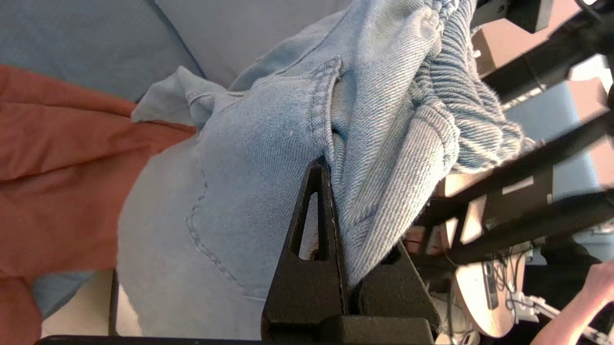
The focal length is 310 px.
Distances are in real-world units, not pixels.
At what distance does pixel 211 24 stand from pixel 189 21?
1.94 inches

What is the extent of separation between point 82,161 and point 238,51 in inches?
15.57

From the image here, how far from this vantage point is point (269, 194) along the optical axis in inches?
5.66

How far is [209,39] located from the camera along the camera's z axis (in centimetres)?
64.8

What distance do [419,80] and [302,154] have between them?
52 millimetres

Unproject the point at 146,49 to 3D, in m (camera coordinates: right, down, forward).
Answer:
(-0.283, -0.222, 0.543)

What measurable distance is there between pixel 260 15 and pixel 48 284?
0.667 meters

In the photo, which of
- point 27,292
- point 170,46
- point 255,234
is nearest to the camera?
point 255,234

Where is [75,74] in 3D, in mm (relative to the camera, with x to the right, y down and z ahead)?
(-348, -152, 465)

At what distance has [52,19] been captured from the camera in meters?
0.458

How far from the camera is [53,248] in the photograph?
0.401 m

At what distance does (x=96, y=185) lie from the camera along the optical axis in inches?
18.45

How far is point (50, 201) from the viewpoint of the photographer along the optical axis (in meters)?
0.420

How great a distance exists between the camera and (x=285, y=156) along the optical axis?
0.436ft

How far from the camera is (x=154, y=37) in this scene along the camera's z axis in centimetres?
55.4

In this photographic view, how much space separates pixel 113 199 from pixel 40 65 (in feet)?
0.698

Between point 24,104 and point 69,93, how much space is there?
0.054m

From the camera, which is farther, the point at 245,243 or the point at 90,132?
the point at 90,132

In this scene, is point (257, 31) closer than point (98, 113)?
No

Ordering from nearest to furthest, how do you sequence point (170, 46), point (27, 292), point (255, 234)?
point (255, 234)
point (27, 292)
point (170, 46)

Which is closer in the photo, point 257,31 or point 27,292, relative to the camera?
point 27,292

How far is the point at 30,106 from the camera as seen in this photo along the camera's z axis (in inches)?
16.79

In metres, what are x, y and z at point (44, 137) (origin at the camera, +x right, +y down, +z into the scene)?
(-0.359, -0.052, 0.422)
